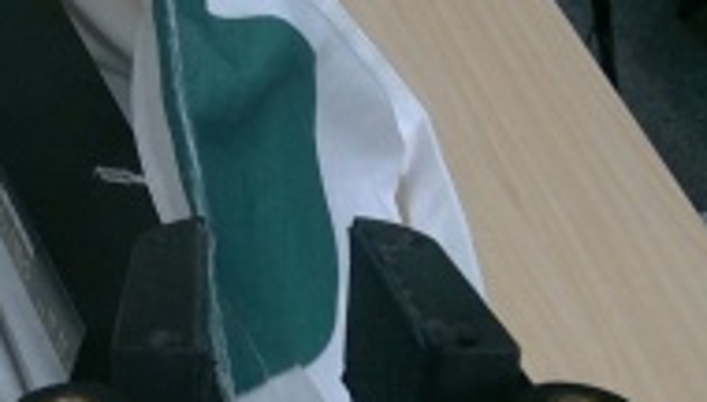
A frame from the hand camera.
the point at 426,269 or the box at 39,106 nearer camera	The point at 426,269
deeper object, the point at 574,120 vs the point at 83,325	The point at 574,120
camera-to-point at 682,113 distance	164.3 cm
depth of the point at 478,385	7.7 cm
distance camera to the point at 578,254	42.9 cm
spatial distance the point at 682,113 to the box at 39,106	155.4 cm
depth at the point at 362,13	44.1 cm
